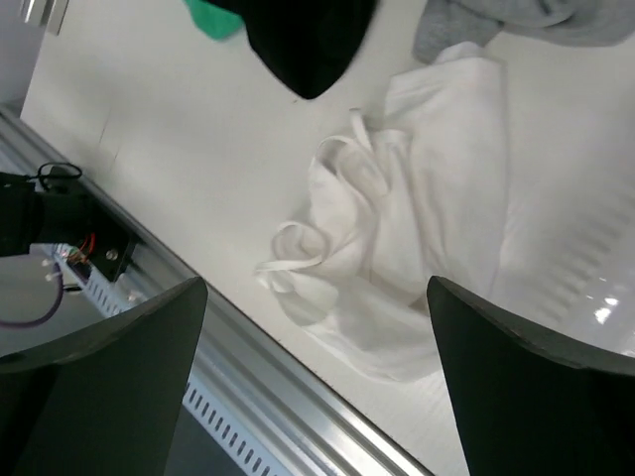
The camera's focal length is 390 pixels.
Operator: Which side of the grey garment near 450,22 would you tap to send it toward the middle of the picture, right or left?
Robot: right
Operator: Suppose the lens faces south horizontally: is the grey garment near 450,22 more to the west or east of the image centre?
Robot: west
